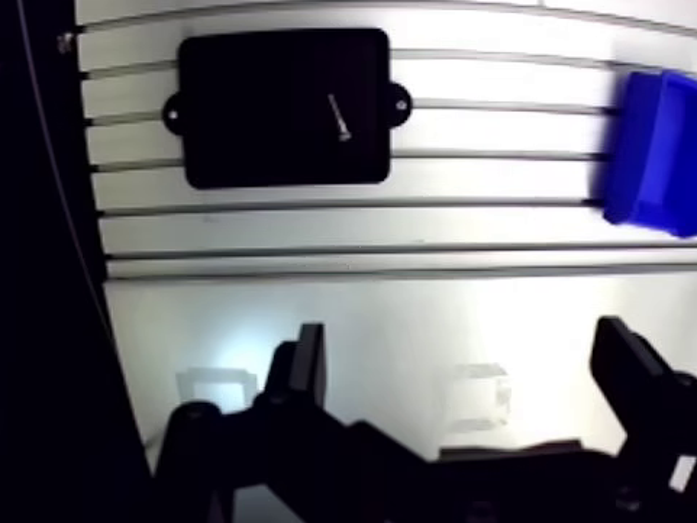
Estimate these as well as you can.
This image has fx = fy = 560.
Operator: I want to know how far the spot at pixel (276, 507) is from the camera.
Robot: The estimated depth of the spot at pixel (276, 507) from the camera is 70.6 centimeters.
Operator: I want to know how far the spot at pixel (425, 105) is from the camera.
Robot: The estimated depth of the spot at pixel (425, 105) from the camera is 52.7 centimeters.
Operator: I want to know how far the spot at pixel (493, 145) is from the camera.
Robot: The estimated depth of the spot at pixel (493, 145) from the camera is 53.7 centimeters.
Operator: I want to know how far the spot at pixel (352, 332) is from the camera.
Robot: The estimated depth of the spot at pixel (352, 332) from the camera is 60.4 centimeters.
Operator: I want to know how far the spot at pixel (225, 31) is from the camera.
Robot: The estimated depth of the spot at pixel (225, 31) from the camera is 49.3 centimeters.
